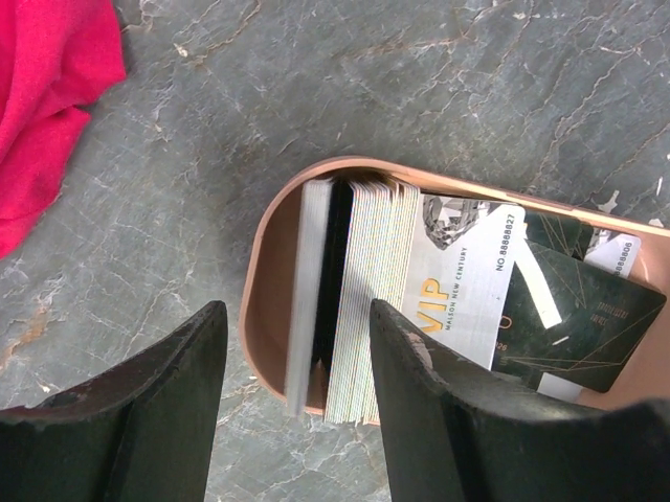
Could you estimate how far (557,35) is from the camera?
0.629 feet

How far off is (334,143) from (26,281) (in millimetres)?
156

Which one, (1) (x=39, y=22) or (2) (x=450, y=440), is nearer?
(2) (x=450, y=440)

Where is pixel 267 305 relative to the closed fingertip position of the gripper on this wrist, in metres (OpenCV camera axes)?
(-0.017, 0.005, 0.048)

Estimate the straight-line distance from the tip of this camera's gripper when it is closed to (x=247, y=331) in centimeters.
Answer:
3.3

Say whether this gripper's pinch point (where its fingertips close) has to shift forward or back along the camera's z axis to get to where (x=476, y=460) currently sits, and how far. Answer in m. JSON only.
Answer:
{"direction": "back", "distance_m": 0.089}

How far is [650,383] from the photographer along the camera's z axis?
214mm

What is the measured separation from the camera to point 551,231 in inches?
7.90

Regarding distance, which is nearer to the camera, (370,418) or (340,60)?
(370,418)

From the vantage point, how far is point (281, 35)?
0.601 ft

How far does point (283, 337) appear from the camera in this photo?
0.656 ft

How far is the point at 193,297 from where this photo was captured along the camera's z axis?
209 mm

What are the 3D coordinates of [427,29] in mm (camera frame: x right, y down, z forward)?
(37, -90, 187)

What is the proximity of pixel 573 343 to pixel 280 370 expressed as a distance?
137mm

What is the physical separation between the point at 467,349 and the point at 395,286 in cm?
7.9

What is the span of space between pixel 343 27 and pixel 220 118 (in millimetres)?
63

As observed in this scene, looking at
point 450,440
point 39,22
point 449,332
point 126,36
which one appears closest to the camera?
point 450,440

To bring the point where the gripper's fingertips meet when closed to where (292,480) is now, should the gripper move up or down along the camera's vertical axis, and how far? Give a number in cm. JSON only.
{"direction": "down", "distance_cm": 10.4}

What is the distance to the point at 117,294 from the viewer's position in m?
0.206

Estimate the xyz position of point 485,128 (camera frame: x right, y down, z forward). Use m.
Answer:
(0.064, -0.053, 0.199)

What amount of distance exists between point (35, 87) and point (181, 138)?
0.187ft

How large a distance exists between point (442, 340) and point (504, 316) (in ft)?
0.098

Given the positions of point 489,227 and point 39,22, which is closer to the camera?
point 39,22

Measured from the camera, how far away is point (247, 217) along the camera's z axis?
7.93 inches

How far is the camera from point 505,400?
7.0 cm

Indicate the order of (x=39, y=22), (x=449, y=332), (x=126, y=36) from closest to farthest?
(x=39, y=22) < (x=126, y=36) < (x=449, y=332)

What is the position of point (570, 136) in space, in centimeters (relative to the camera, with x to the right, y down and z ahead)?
(10.1, -5.0, 20.3)
